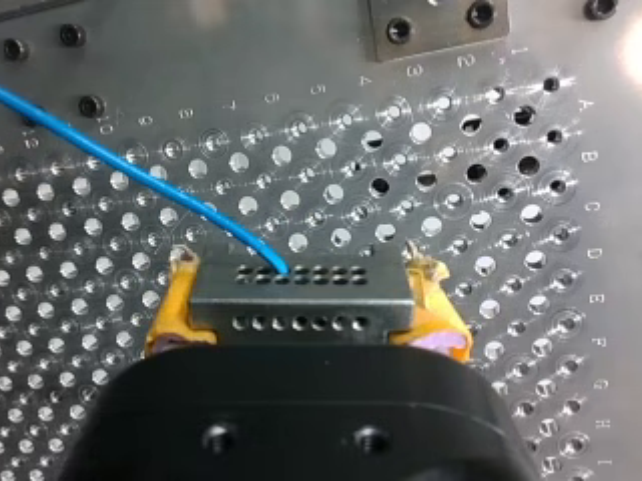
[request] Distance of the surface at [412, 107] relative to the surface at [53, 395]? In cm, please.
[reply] approx. 24.3 cm
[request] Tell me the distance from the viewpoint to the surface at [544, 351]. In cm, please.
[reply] approx. 29.3 cm
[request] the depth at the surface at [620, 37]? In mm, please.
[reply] approx. 248 mm
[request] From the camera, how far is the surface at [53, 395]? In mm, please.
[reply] approx. 327 mm
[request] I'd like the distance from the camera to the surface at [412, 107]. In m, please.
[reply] approx. 0.267 m
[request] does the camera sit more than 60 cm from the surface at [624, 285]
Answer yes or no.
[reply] no
